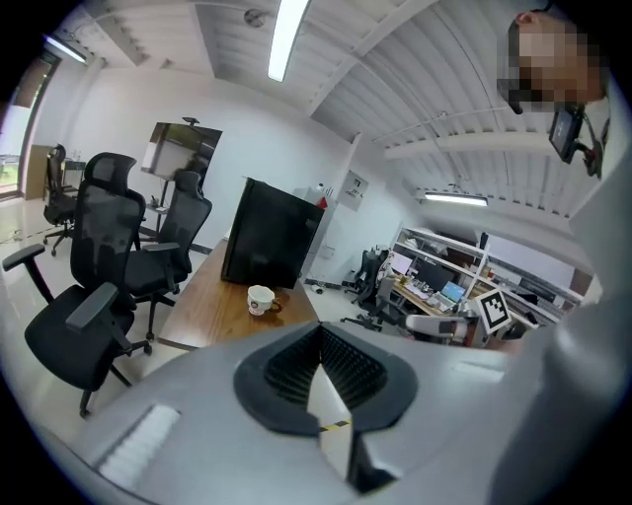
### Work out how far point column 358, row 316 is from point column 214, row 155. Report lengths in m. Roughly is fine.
3.2

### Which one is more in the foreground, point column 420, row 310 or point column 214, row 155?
point column 214, row 155

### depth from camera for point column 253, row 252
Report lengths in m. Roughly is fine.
0.6

